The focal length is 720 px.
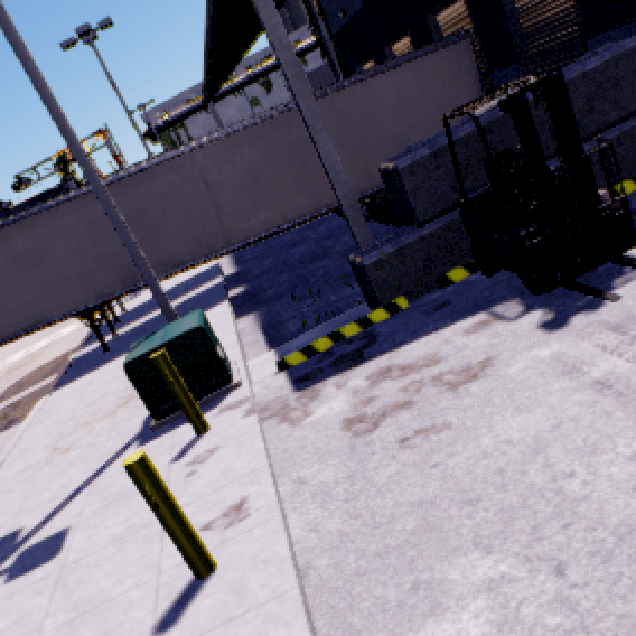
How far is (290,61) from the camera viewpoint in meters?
11.6

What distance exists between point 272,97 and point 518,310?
7551 cm

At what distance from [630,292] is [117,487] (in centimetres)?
643

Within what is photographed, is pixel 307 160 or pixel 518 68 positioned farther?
pixel 307 160

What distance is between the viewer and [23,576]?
754cm

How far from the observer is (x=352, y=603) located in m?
4.74

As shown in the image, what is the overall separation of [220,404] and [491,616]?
675 cm

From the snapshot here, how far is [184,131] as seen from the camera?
80193 millimetres

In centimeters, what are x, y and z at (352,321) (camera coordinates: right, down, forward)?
(58, 16, 1215)

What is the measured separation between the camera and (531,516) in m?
4.82

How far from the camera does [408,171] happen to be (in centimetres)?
1110

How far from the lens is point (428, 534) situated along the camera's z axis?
16.9 ft

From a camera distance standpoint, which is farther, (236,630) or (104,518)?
(104,518)

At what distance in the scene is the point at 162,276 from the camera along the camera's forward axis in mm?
19797

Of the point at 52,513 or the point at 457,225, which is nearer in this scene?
the point at 52,513

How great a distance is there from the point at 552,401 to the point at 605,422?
2.39 feet

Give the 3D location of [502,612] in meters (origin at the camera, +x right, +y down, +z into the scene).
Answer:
(1.11, 1.76, 4.03)

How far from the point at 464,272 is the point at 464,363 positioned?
3423mm

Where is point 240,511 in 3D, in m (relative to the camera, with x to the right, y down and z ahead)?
(-0.74, 1.87, 6.62)

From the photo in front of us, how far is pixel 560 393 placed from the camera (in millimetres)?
6342

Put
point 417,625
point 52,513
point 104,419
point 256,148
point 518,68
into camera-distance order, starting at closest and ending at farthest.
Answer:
1. point 417,625
2. point 52,513
3. point 104,419
4. point 518,68
5. point 256,148

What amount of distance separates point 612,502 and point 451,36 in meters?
17.5

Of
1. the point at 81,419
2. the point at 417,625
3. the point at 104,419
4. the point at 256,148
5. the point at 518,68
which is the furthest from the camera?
the point at 256,148
